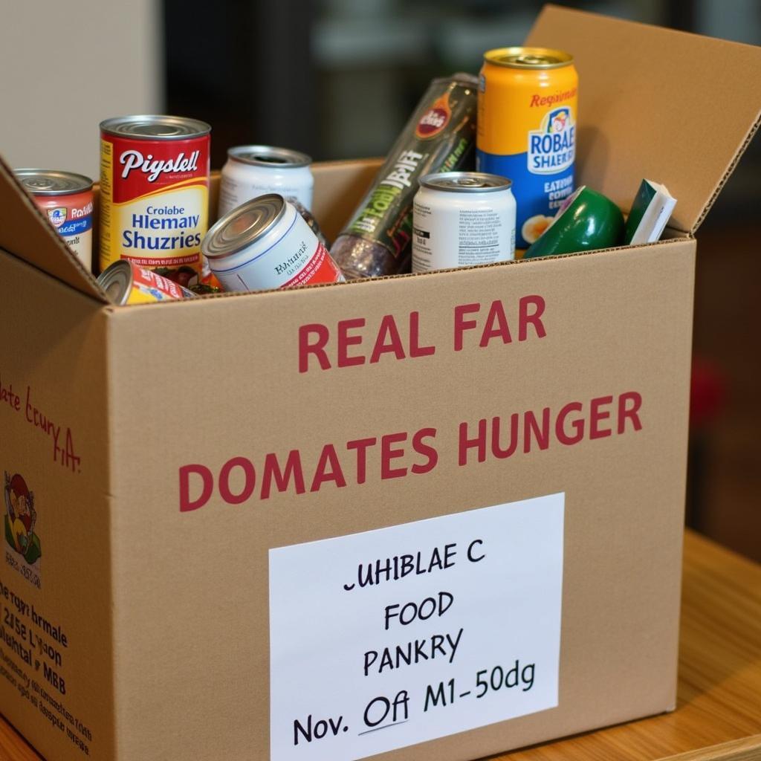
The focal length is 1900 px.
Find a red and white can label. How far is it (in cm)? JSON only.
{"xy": [154, 203], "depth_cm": 125.8}
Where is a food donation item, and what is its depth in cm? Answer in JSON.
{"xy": [400, 176], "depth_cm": 138.6}
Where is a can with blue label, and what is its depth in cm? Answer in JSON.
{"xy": [529, 131], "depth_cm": 131.7}
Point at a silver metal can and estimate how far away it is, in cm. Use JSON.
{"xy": [266, 248], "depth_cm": 117.9}
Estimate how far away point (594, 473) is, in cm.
126.2
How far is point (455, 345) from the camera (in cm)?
118.6
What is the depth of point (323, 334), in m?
1.144
